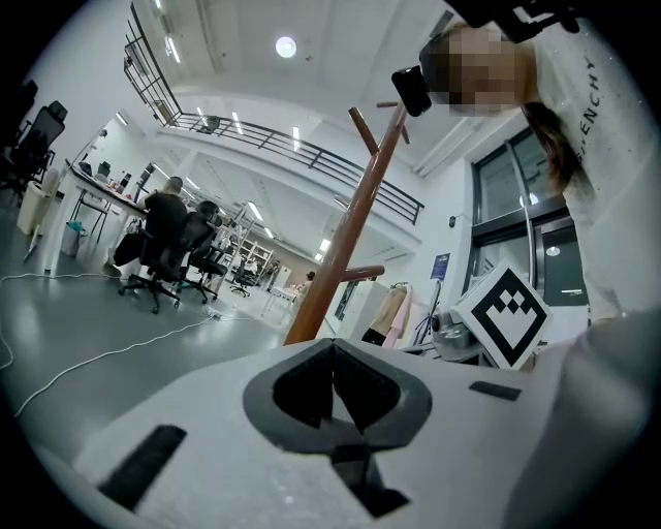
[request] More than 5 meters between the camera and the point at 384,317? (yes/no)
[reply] No.
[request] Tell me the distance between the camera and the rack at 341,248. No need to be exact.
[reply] The distance between the lens and the rack at 341,248 is 0.2 meters.
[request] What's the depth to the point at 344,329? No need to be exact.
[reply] Relative to the camera, the point at 344,329 sits at a depth of 3.6 meters.
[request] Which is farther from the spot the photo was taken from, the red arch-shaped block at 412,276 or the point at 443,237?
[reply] There isn't a red arch-shaped block in this view.
